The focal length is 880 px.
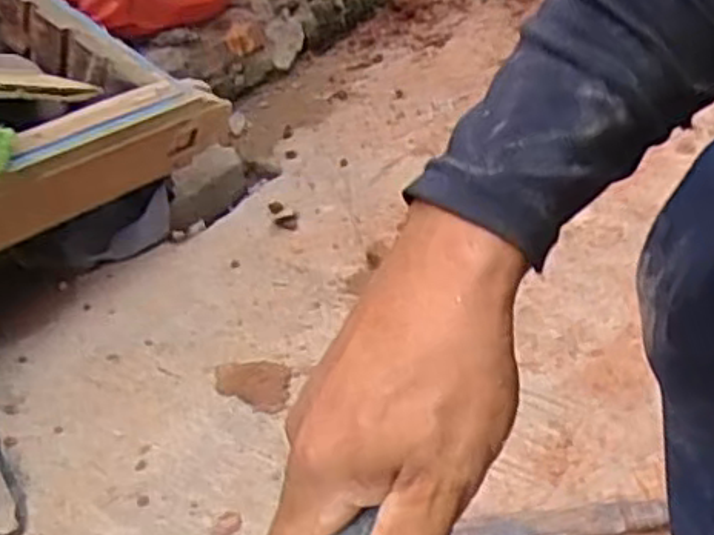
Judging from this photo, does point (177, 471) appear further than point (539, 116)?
Yes

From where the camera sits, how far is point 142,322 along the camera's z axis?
3.437 feet

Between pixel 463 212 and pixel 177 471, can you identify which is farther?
pixel 177 471

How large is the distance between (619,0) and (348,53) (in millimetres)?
1431

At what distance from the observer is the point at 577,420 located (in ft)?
2.732

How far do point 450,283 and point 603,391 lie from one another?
0.617 meters

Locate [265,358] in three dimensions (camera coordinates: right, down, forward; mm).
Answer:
(-99, 101, 963)

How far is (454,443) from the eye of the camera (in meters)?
0.292

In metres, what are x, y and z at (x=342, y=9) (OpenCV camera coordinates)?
(-0.027, -0.505, 1.752)

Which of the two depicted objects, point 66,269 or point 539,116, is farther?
point 66,269

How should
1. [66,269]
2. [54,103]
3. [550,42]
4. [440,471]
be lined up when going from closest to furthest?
[440,471] < [550,42] < [54,103] < [66,269]

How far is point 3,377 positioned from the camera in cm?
98.5

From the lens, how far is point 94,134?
0.993 m

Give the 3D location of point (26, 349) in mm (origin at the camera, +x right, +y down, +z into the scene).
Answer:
(-377, 96, 1020)

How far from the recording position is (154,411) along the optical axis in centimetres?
91.5

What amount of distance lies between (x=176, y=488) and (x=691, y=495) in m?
0.565

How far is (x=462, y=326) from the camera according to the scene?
0.971 ft

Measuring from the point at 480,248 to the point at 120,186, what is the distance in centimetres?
86.7

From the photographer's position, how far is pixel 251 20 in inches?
60.75

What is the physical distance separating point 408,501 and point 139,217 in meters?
0.911

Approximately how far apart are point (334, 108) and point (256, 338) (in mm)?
640

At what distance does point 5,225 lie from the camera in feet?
3.142

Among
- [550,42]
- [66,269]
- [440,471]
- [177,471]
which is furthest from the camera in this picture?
[66,269]
